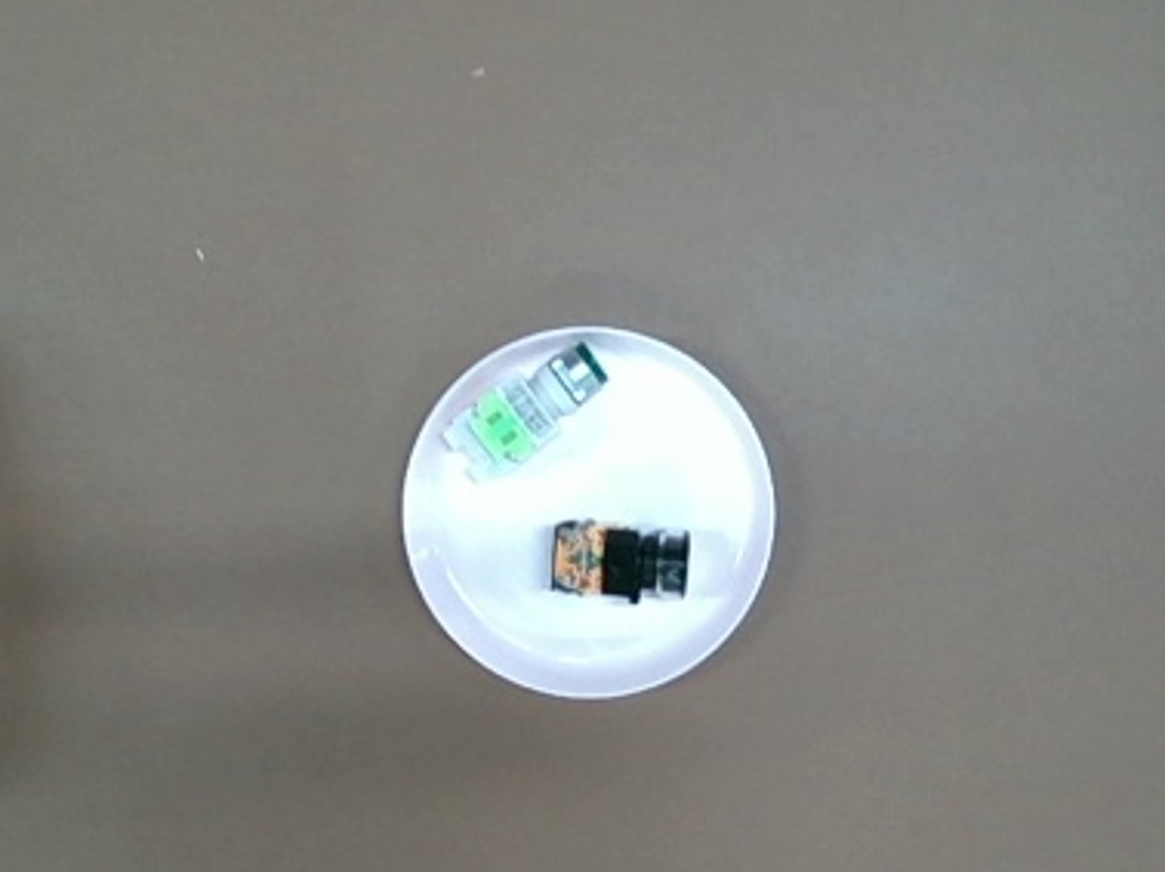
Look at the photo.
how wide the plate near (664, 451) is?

Around 0.185 m across.

